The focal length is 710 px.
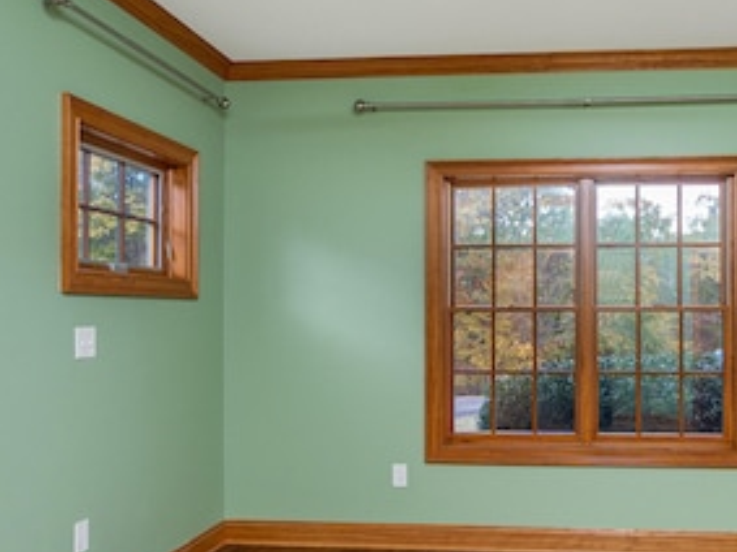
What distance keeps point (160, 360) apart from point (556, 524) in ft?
6.99

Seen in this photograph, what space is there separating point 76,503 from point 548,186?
8.66 ft

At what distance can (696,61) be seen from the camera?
11.5 ft

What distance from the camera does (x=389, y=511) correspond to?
150 inches

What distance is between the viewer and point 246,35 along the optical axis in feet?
12.3

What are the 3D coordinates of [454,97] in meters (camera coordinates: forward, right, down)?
(3.87, 0.49, -0.95)

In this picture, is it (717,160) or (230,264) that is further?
(230,264)

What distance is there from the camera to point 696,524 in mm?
3387

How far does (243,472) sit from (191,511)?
40 centimetres

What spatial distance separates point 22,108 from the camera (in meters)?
2.75

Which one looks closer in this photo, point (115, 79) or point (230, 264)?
point (115, 79)

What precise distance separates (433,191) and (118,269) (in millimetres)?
1578

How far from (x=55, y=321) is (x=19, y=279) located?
0.22 m

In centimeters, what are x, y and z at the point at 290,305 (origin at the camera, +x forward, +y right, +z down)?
(404, -39, 18)

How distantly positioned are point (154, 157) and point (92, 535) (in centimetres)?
171

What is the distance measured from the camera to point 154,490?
135 inches

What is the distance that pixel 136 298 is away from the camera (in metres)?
3.34

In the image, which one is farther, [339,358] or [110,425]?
[339,358]

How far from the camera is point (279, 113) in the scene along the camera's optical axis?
412 cm

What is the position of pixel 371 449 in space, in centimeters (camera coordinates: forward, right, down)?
(387, 4, 95)

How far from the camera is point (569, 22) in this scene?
10.8ft
